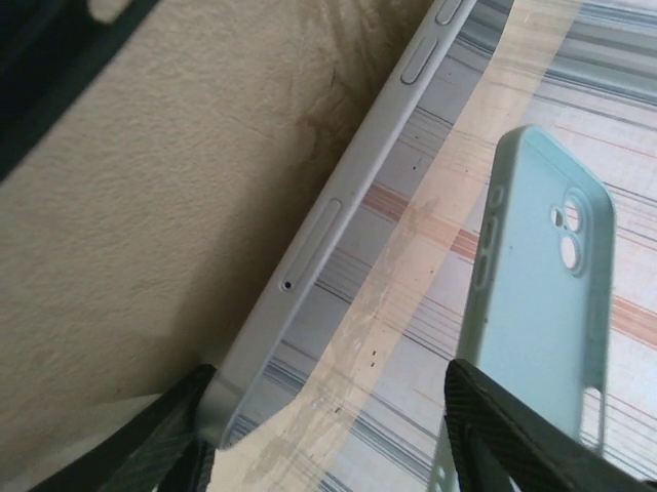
**Question:** Need depth of the light blue phone case seen at <544, 308> from the camera.
**Answer:** about 6.0 inches

**Question:** Need depth of the point at <182, 407> from the camera.
**Answer:** about 2.9 inches

**Question:** Need depth of the point at <256, 231> from the camera.
**Answer:** about 3.4 inches

**Question:** Need depth of the point at <559, 131> from the camera.
**Answer:** about 17.1 inches

**Question:** Need depth of the point at <446, 243> from the camera.
**Answer:** about 13.4 inches

